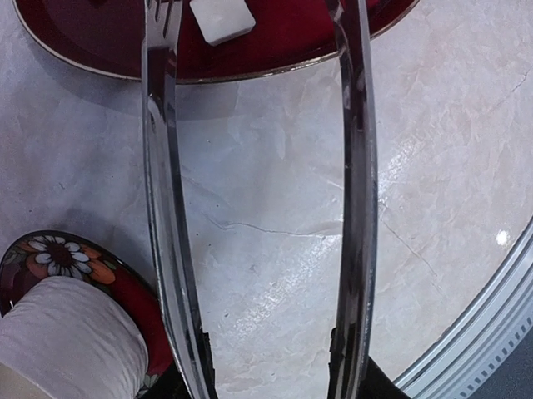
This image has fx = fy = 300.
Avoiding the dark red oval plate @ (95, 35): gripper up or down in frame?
down
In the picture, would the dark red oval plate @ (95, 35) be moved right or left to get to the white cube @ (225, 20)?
right
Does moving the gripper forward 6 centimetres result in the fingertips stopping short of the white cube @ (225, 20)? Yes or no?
yes
